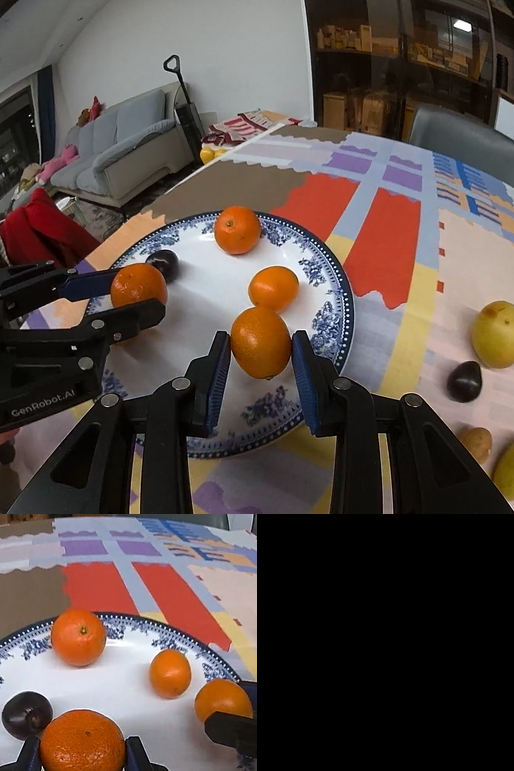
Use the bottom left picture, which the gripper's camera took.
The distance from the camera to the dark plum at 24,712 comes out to 128 mm.
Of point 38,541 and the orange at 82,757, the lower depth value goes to the orange at 82,757.
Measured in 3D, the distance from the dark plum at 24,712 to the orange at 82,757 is 53 mm.
